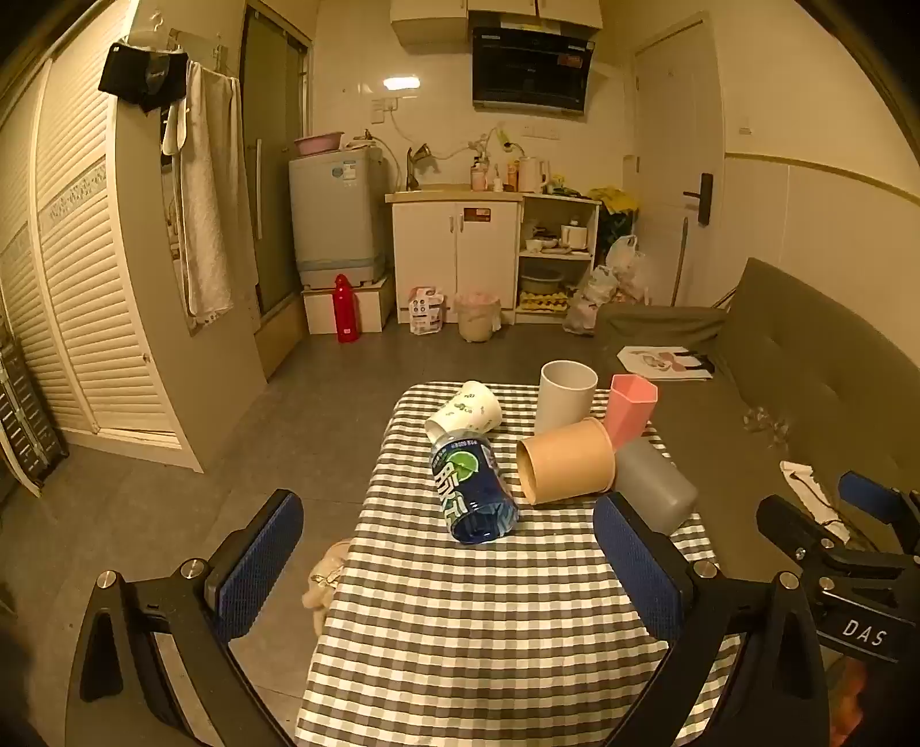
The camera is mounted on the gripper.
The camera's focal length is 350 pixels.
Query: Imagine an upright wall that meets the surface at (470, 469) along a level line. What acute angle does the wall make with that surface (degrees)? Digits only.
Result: 86
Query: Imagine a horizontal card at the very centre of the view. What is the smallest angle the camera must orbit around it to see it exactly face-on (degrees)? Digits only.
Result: 61
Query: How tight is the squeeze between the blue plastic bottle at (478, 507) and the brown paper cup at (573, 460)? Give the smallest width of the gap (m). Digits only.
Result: 0.03
